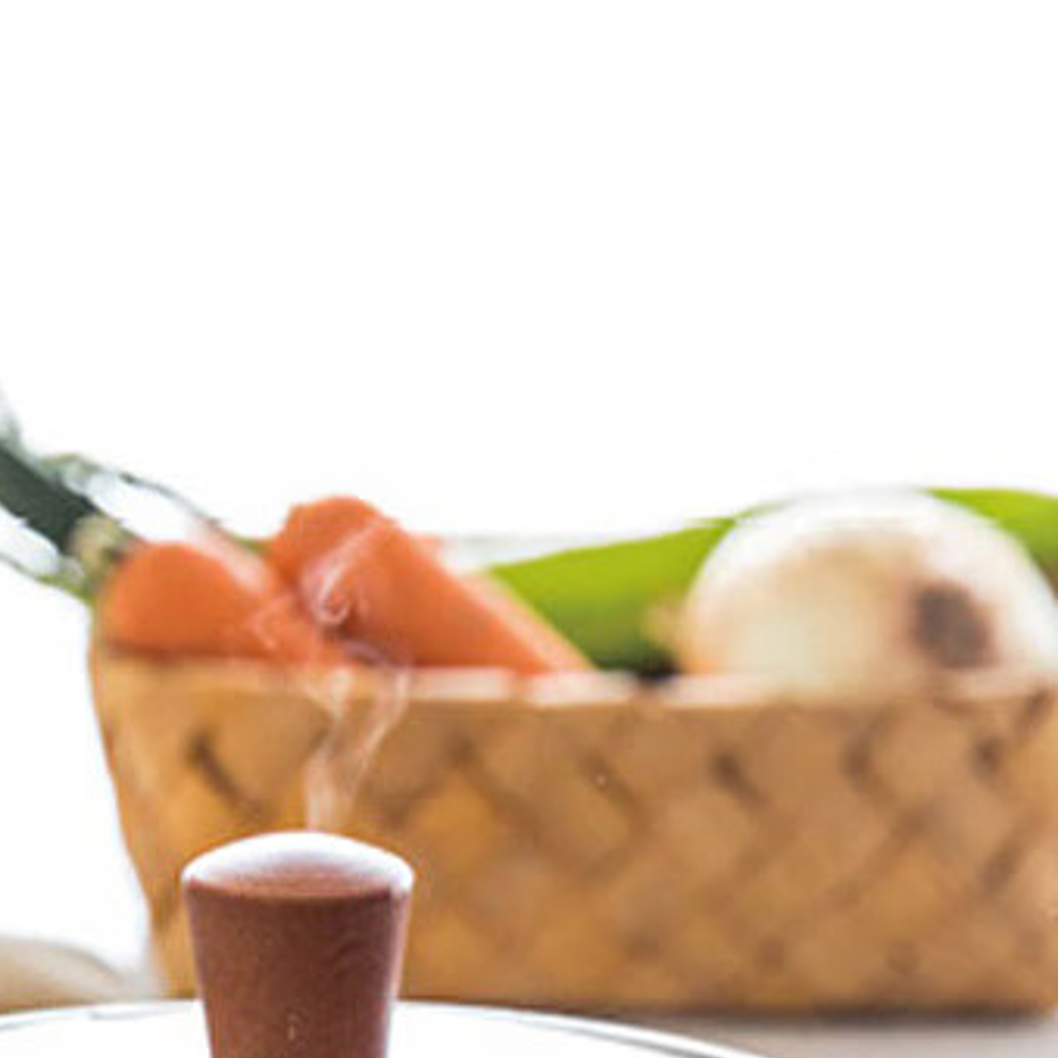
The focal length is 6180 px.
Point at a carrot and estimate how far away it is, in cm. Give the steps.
Pixel: (407, 594)
Edges: (279, 535), (585, 669)
Size in the image = sqrt((585 - 279)^2 + (669 - 535)^2) = 334 px
Actual size ≈ 7.7 cm
Distance = focal length * actual size / size in the image = 6180 * 7.7 / 334 = 142.5 cm
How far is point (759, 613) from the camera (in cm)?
141.9
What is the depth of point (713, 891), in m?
1.412
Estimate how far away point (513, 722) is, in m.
1.388
